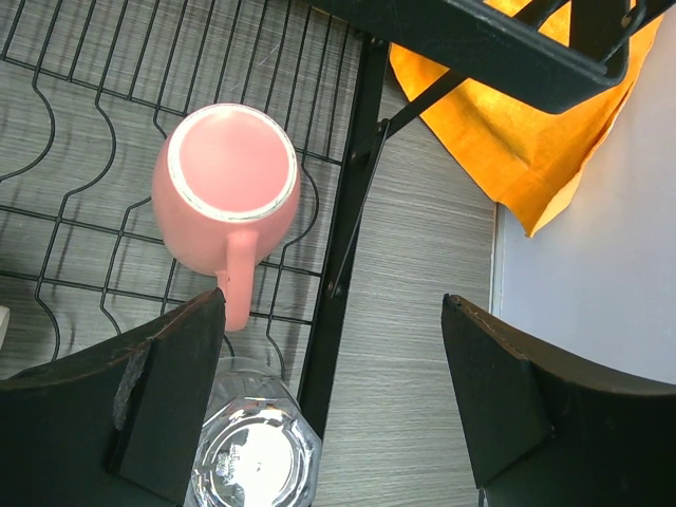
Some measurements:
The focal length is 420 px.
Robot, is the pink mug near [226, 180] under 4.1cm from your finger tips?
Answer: no
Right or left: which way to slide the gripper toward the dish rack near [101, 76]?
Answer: left
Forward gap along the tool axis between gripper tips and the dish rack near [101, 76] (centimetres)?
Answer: roughly 18.8cm
